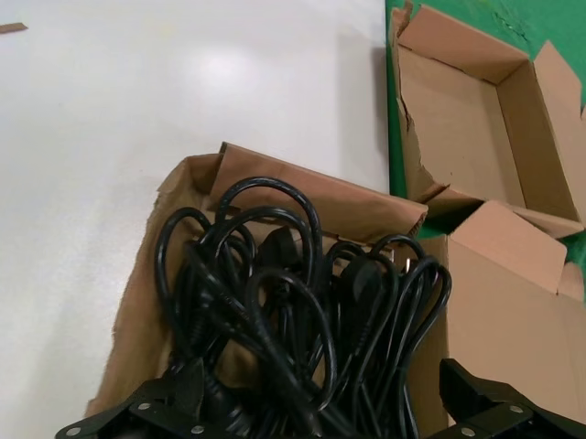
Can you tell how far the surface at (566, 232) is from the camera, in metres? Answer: Close to 0.369 m.
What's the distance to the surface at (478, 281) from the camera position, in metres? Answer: Looks like 0.316 m.
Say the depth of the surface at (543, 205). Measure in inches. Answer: Somewhere near 16.0 in.
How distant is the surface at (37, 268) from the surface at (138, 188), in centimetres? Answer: Estimated: 8.7 cm.
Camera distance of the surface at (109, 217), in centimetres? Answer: 26.3 cm.
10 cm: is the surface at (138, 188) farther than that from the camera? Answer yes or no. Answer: Yes
